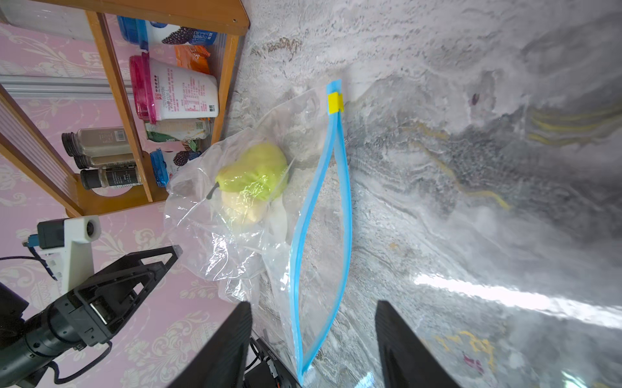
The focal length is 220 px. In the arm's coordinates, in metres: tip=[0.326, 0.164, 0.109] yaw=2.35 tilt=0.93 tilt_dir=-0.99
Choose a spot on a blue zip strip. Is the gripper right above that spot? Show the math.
Blue zip strip: at (339, 138)
Spot straight below the gripper: (426, 241)
Gap right in the picture ≈ -0.076 m
Gap up in the picture ≈ 0.061 m
Picture right, in the arm's axes = (cos(yaw), sin(yaw)) = (cos(2.35), sin(2.35)) = (-0.703, 0.711)
Picture up, in the arm's axes = (-sin(yaw), cos(yaw)) = (-0.711, -0.703)
Move = gap right × picture right + gap up × picture up = -0.076 × (-0.703, 0.711) + 0.061 × (-0.711, -0.703) = (0.010, -0.097) m
Goal = tip + move = (0.326, 0.164) + (0.010, -0.097) = (0.336, 0.067) m
Distance to move = √(0.010² + (-0.097)²) = 0.098 m
Lined up (within 0.02 m)? 0.098 ≥ 0.02, so no
